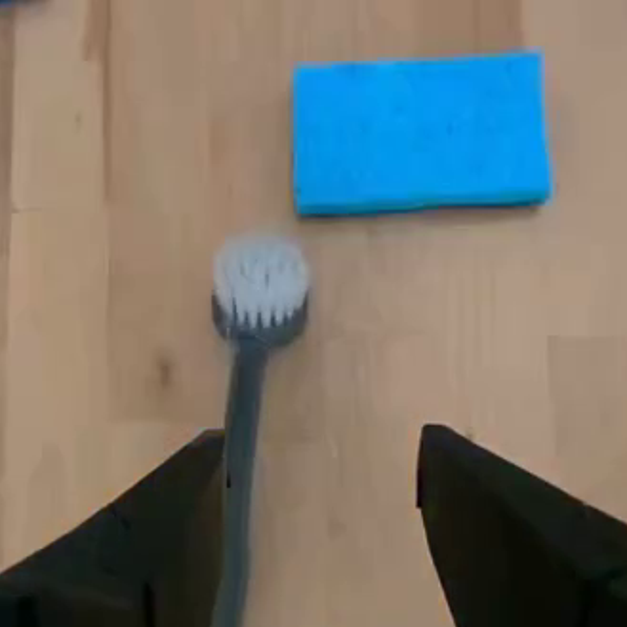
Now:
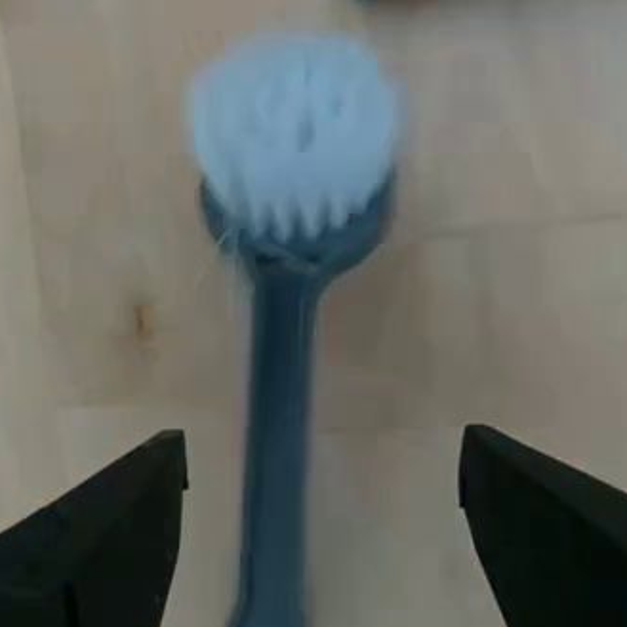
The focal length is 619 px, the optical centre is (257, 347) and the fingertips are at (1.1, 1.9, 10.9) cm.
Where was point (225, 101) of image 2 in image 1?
[231, 262]
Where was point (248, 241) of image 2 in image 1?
[236, 327]
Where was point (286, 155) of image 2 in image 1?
[257, 287]
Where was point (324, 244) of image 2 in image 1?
[273, 333]
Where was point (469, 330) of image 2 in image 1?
[346, 388]
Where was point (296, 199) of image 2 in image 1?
[260, 309]
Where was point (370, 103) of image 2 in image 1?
[296, 268]
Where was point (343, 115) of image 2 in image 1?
[284, 273]
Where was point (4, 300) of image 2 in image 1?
[85, 357]
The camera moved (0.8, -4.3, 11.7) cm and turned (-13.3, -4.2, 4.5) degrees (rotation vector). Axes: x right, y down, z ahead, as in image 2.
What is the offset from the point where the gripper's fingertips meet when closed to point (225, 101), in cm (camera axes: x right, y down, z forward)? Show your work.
In image 1: (231, 262)
Lens distortion: small, but there's too little parallax to triangulate reliably
Depth by eye ≈ 11.4 cm
Right of the camera = (x - centre x) * depth / focal length = (225 - 257) * 11.4 / 619 = -0.6 cm
Down from the camera = (y - centre y) * depth / focal length = (101 - 347) * 11.4 / 619 = -4.5 cm
Offset = (right, down, depth) - fingertips = (-0.6, -4.5, 11.4) - (1.1, 1.9, 10.9) = (-1.7, -6.4, 0.5) cm
Is that point where the fingertips would close? no
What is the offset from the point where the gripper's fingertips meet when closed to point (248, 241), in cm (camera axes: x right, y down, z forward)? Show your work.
In image 1: (236, 327)
Lens distortion: small
Corrected for the turn = (236, 327) rotated by (13.3, 4.2, -4.5) degrees = (274, 179)
Shift in y = 179 - 241 = -62 px
Pixels from centre = 179 - 347 = -168 px
Depth = (focal length * move down - pixels from centre * move ahead) / shift = (619 * (-4.3) - (-168) * 11.7) / (-62) = (-2661.7 - (-1965.6)) / (-62) = -696.1 / (-62) = 11.2 cm
Right of the camera = (x - centre x) * depth / focal length = (248 - 257) * 11.2 / 619 = -0.2 cm
Down from the camera = (y - centre y) * depth / focal length = (241 - 347) * 11.2 / 619 = -1.9 cm
Offset = (right, down, depth) - fingertips = (-0.2, -1.9, 11.2) - (1.1, 1.9, 10.9) = (-1.3, -3.8, 0.3) cm
Is that point where the fingertips would close? no
